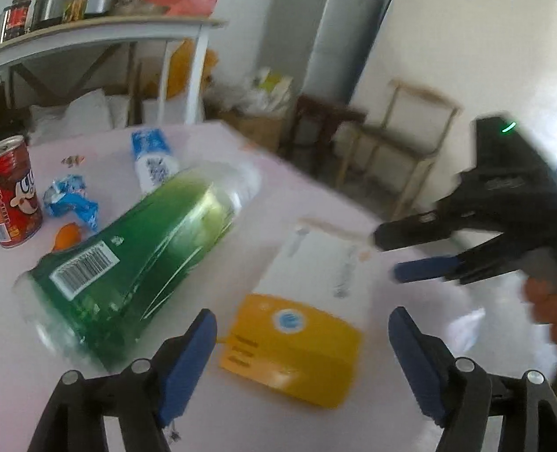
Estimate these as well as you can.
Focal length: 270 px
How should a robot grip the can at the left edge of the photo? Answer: Gently around its sides, without crushing it.
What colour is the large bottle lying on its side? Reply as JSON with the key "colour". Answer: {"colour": "green"}
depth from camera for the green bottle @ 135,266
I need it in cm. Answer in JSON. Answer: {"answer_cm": 11.4}
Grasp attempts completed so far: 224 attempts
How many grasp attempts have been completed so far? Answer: So far, 224 attempts have been completed.
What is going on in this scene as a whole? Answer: A black gripper reaches over a pale tabletop, with its fingertips on either side of a yellow and white rectangular item. A large bottle lies on its side to the left, near a red can and a few small blue items. Chairs and other furniture are blurred in the background.
